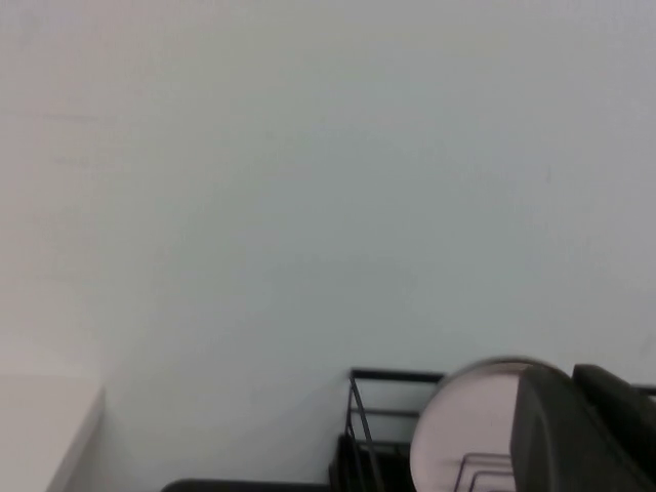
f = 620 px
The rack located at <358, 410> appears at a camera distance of 74.4 centimeters.
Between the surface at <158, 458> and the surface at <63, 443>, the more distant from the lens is the surface at <158, 458>.
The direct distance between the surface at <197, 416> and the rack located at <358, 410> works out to 19.3 centimeters.
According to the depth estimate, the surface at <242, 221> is 67.2 centimeters from the camera.
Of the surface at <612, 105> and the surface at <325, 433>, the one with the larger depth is the surface at <325, 433>.
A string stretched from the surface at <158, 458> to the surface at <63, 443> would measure 14.8 centimeters.
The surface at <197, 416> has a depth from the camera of 74.8 centimeters.
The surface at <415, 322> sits 73.0 centimeters from the camera.
